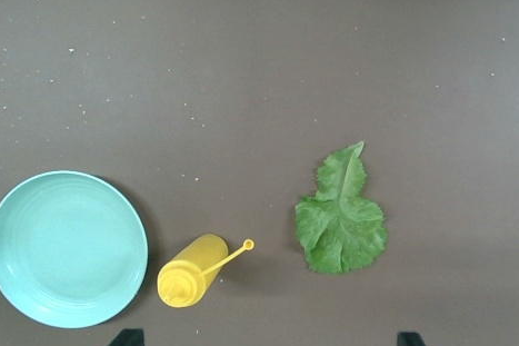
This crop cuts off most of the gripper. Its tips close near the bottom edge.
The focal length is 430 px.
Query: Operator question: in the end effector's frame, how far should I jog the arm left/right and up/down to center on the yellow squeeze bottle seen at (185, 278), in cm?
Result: 9.8 cm left, 5.4 cm down
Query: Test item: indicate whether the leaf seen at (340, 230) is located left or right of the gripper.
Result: Right
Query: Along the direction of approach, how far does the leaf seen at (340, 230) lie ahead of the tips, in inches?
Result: Roughly 14.5 in
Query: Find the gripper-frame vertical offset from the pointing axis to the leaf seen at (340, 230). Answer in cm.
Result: 3.9 cm down
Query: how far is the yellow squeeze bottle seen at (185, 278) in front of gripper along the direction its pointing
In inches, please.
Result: Roughly 9.2 in
